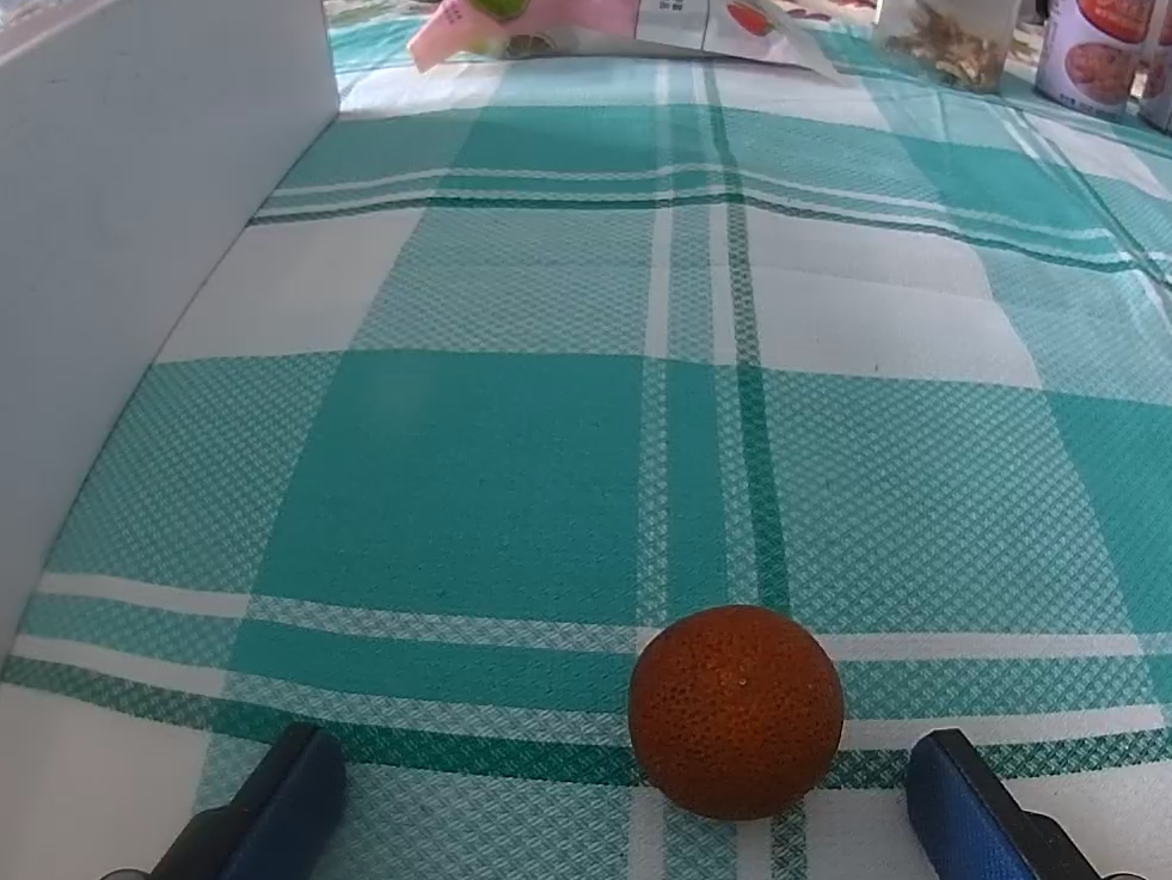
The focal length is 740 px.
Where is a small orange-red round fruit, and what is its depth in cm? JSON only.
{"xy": [736, 713], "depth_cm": 9.6}
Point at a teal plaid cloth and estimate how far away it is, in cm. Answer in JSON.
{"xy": [510, 482], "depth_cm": 14.8}
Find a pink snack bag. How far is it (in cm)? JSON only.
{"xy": [582, 7], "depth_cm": 29.5}
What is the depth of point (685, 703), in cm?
9.8
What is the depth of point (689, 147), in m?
0.246
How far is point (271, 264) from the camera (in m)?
0.202
